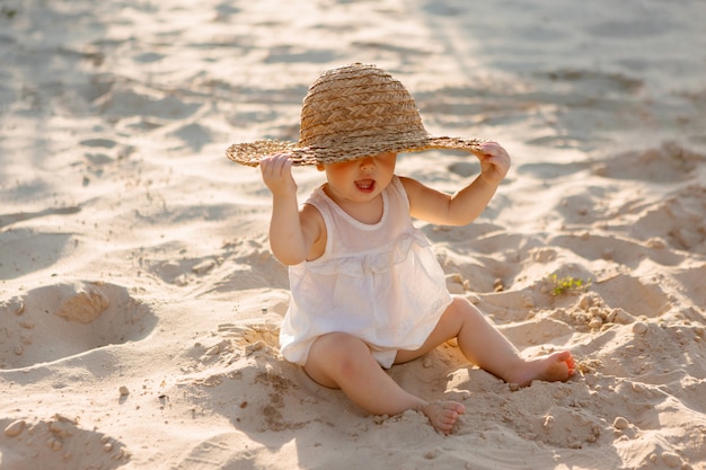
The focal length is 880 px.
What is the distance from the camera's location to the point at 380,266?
2738 millimetres

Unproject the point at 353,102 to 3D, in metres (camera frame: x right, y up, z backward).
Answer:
(0.00, 0.39, -2.59)

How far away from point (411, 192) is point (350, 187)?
0.29 m

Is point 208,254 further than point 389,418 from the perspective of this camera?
Yes

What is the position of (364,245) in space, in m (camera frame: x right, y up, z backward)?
(0.04, -0.03, -2.74)

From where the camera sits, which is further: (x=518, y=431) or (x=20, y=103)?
(x=20, y=103)

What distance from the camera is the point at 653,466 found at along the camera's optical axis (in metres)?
2.21

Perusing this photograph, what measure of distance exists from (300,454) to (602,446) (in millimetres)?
800

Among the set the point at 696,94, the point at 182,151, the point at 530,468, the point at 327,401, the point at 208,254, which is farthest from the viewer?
the point at 696,94

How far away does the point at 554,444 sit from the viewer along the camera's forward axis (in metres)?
2.36

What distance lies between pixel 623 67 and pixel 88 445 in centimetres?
484

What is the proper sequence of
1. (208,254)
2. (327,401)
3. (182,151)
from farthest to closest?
1. (182,151)
2. (208,254)
3. (327,401)

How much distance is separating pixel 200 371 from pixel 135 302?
1.76 feet

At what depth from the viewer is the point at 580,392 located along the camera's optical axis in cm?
257

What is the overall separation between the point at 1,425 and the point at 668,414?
182 cm

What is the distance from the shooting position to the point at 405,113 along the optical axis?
2.65 metres

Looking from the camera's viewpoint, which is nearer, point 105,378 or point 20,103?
point 105,378

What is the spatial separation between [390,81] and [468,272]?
1133 mm

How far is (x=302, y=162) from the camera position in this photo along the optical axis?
2477 millimetres

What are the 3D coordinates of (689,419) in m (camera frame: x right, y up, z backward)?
(0.92, -0.51, -2.41)

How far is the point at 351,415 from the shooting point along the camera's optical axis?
8.41 feet

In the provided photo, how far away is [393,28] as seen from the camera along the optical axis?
6965 mm

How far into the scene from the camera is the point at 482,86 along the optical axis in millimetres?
5793
